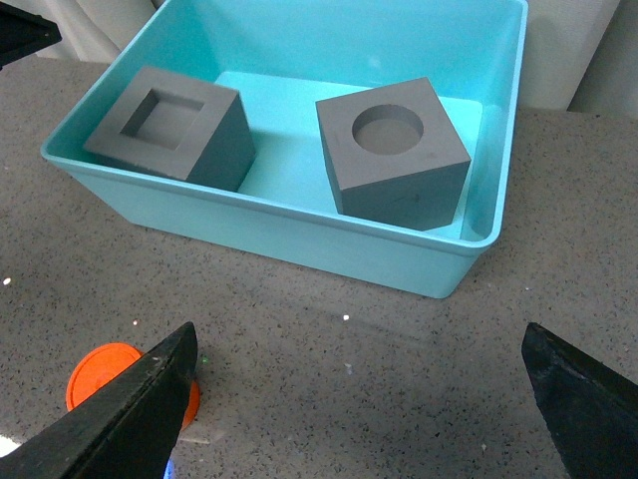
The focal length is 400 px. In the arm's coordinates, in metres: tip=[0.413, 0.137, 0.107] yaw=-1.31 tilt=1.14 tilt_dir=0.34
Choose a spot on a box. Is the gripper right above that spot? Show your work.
Box: pixel (293, 54)
Where the gripper would land: (373, 445)
Error right in the picture ≈ -0.059 m
Error up in the picture ≈ 0.367 m
Picture right, in the arm's axes = (cos(yaw), sin(yaw)) = (cos(-1.31), sin(-1.31)) = (0.258, -0.966)
Picture up, in the arm's axes = (-sin(yaw), cos(yaw)) = (0.966, 0.258)
Move = error right · picture right + error up · picture up = -0.059 · (0.258, -0.966) + 0.367 · (0.966, 0.258) = (0.339, 0.152) m
Goal = tip + move = (0.413, 0.137) + (0.339, 0.152) = (0.752, 0.289) m
Length of the move = √(0.339² + 0.152²) = 0.372 m
Lined up (within 0.02 m)? 0.372 ≥ 0.02, so no
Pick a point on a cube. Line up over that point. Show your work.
Cube: pixel (177, 127)
Where the gripper would land: (373, 445)
Error right in the picture ≈ -0.139 m
Error up in the picture ≈ 0.217 m
Picture right, in the arm's axes = (cos(yaw), sin(yaw)) = (cos(-1.31), sin(-1.31)) = (0.258, -0.966)
Picture up, in the arm's axes = (-sin(yaw), cos(yaw)) = (0.966, 0.258)
Move = error right · picture right + error up · picture up = -0.139 · (0.258, -0.966) + 0.217 · (0.966, 0.258) = (0.174, 0.190) m
Goal = tip + move = (0.413, 0.137) + (0.174, 0.190) = (0.587, 0.327) m
Length of the move = √(0.174² + 0.190²) = 0.258 m
Lined up already (within 0.02 m)? 0.258 ≥ 0.02, so no
